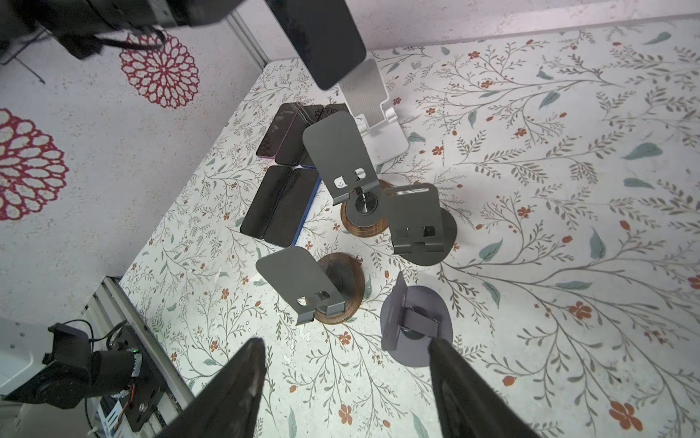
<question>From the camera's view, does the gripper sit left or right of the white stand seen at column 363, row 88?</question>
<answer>Left.</answer>
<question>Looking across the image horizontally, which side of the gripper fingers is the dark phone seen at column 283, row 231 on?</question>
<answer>Left.</answer>
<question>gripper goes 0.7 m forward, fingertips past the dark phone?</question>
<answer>Yes.</answer>
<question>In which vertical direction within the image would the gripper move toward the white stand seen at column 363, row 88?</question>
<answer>Up.</answer>
